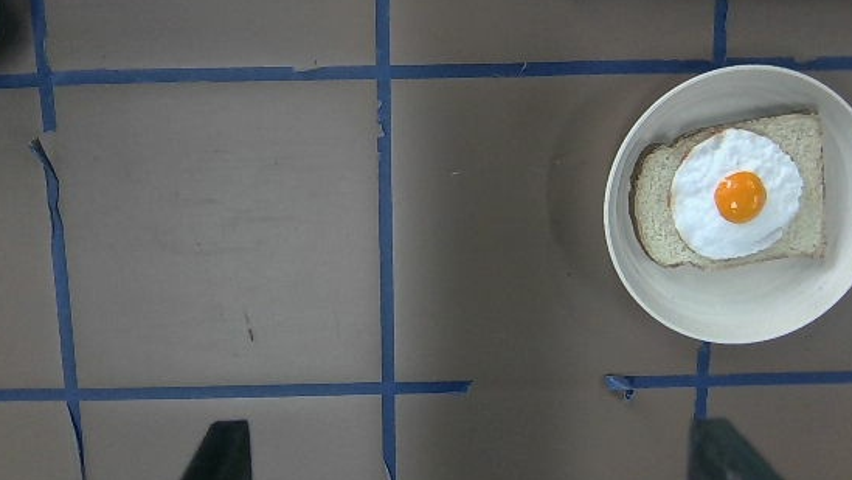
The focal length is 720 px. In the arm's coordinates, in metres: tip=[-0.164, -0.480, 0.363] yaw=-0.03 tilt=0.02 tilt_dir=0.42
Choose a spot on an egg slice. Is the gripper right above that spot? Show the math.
Egg slice: pixel (736, 191)
Going straight down, the gripper lands at: (418, 206)
Error right in the image ~ 0.219 m
Error up in the image ~ 0.011 m
Image right, in the arm's axes = (cos(yaw), sin(yaw)) = (cos(-0.03), sin(-0.03)) = (1.000, -0.030)
Image up, in the arm's axes = (-sin(yaw), cos(yaw)) = (0.030, 1.000)
Move = error right * image right + error up * image up = 0.219 * (1.000, -0.030) + 0.011 * (0.030, 1.000) = (0.219, 0.004) m
Goal = tip + move = (-0.164, -0.480) + (0.219, 0.004) = (0.055, -0.476) m
Distance to move = sqrt(0.219**2 + 0.004**2) = 0.219 m
Lined up (within 0.02 m)? 0.219 >= 0.02, so no
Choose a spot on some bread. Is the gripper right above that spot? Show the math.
Bread: pixel (795, 131)
Going straight down, the gripper lands at: (418, 206)
Error right in the image ~ 0.265 m
Error up in the image ~ 0.052 m
Image right, in the arm's axes = (cos(yaw), sin(yaw)) = (cos(-0.03), sin(-0.03)) = (1.000, -0.030)
Image up, in the arm's axes = (-sin(yaw), cos(yaw)) = (0.030, 1.000)
Move = error right * image right + error up * image up = 0.265 * (1.000, -0.030) + 0.052 * (0.030, 1.000) = (0.267, 0.044) m
Goal = tip + move = (-0.164, -0.480) + (0.267, 0.044) = (0.103, -0.436) m
Distance to move = sqrt(0.267**2 + 0.044**2) = 0.271 m
Lined up (within 0.02 m)? 0.271 >= 0.02, so no
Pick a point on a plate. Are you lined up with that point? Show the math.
Plate: pixel (756, 302)
Going straight down, the gripper lands at: (418, 206)
Error right in the image ~ 0.249 m
Error up in the image ~ -0.076 m
Image right, in the arm's axes = (cos(yaw), sin(yaw)) = (cos(-0.03), sin(-0.03)) = (1.000, -0.030)
Image up, in the arm's axes = (-sin(yaw), cos(yaw)) = (0.030, 1.000)
Move = error right * image right + error up * image up = 0.249 * (1.000, -0.030) + (-0.076) * (0.030, 1.000) = (0.247, -0.083) m
Goal = tip + move = (-0.164, -0.480) + (0.247, -0.083) = (0.083, -0.563) m
Distance to move = sqrt(0.247**2 + (-0.083)**2) = 0.261 m
Lined up (within 0.02 m)? 0.261 >= 0.02, so no
